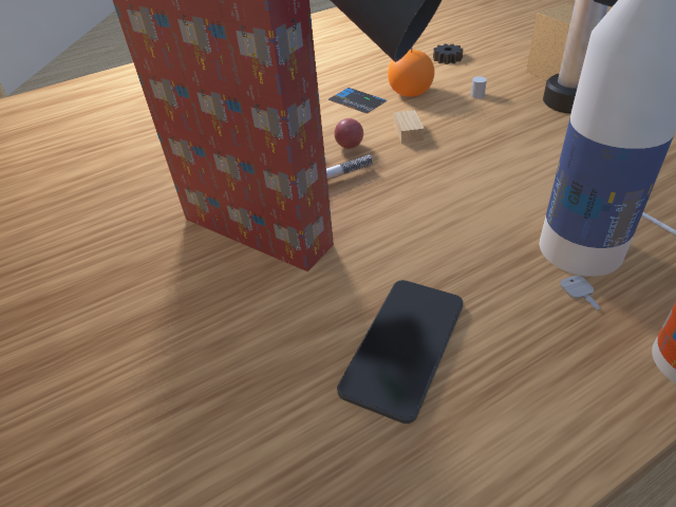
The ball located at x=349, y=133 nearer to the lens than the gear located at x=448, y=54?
yep
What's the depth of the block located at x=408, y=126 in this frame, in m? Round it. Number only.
0.78
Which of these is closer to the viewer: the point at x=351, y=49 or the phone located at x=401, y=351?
phone located at x=401, y=351
